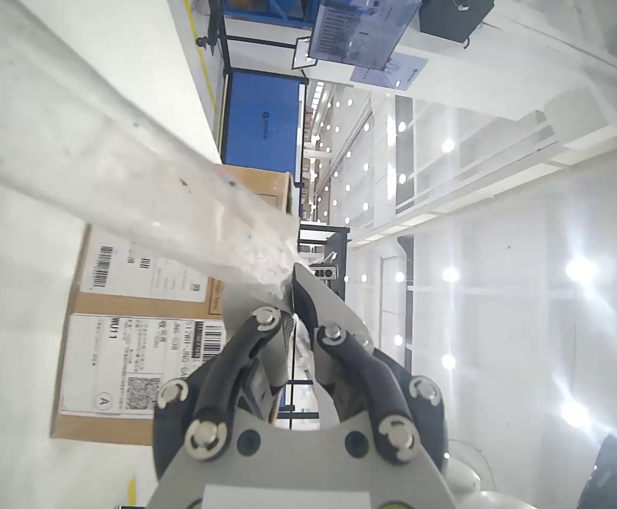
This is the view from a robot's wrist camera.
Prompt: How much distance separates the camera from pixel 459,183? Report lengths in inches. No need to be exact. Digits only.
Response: 176

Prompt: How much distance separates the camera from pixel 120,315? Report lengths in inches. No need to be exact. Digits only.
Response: 7

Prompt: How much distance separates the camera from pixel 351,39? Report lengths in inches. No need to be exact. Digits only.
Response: 92

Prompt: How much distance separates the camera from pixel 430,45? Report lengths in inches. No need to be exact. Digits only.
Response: 111

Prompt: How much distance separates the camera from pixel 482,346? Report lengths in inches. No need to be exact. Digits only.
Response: 165

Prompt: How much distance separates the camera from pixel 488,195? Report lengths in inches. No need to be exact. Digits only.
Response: 175

